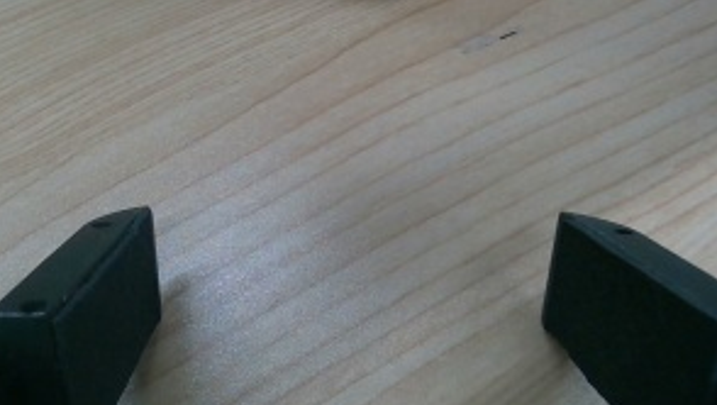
Query: What distance separates the surface at column 169, row 376 from the camera? In millimetres, please.
Result: 96 mm.
Query: What distance separates the surface at column 191, row 186 from the camera? In millimetres, please.
Result: 116 mm.
Query: What distance separates the surface at column 547, row 128 from the camera? In millimetres, please.
Result: 133 mm.
Query: What distance separates the surface at column 464, row 330 from the camera? In millimetres, please.
Result: 107 mm.
Query: What distance separates the surface at column 118, row 164 from the camera? In millimetres, please.
Result: 117 mm.
Query: What distance separates the surface at column 298, row 354 from the camera? In millimetres, please.
Result: 101 mm.
Query: Estimate the distance between the camera and the surface at column 662, row 257. In millimetres, please.
Result: 75 mm.
Query: What's the as-the-crow-flies distance from the surface at column 118, row 164 to the surface at column 298, row 354? In millimetres, please.
Result: 60 mm.
